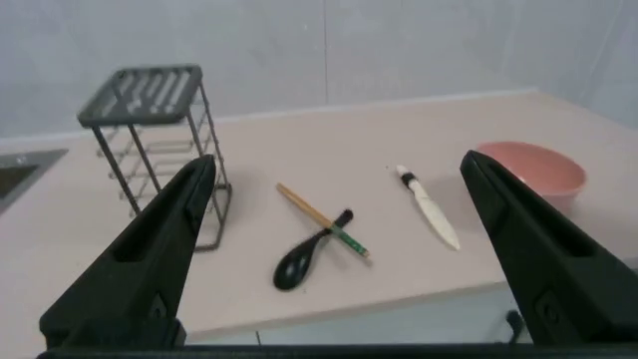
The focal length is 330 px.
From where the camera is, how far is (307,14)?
72.4cm

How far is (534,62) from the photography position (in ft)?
2.940

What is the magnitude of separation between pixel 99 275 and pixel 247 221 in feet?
1.402

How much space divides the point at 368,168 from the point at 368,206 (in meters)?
0.127

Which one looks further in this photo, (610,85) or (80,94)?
(610,85)

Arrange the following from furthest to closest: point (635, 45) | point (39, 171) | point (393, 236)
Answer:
point (635, 45) → point (39, 171) → point (393, 236)

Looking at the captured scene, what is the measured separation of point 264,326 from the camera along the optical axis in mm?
350

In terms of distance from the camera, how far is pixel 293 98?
844 millimetres

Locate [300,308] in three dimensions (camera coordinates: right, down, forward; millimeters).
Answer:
(-18, 137, 360)

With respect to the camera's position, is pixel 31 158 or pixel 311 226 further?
pixel 31 158

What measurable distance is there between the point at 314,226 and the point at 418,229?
148 mm

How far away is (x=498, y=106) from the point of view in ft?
2.799

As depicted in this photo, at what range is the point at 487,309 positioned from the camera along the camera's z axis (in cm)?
42.9

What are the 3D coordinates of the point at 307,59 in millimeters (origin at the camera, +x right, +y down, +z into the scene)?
(-23, -303, 785)

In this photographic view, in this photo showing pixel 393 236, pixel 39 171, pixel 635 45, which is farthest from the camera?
pixel 635 45

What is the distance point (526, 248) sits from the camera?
8.9 centimetres

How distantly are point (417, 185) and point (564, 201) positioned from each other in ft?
0.648

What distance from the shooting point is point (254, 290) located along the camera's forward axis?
38.3cm

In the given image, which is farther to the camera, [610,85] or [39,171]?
[610,85]

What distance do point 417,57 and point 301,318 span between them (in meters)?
0.723

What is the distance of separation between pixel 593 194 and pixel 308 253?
0.476m

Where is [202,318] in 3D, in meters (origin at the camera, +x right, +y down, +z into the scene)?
(-0.125, 0.147, 0.356)

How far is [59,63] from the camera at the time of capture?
705mm
